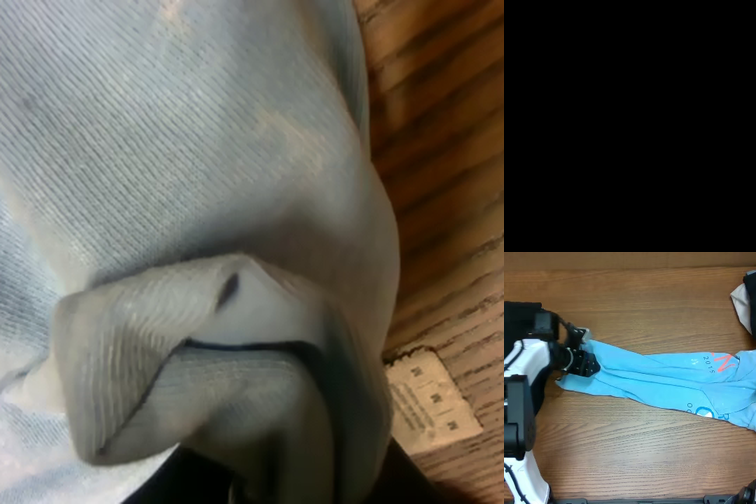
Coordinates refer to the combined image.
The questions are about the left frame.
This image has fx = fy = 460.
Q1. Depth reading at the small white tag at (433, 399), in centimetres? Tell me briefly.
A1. Approximately 10.1 cm.

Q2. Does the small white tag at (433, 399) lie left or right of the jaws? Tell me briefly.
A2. Hmm, right.

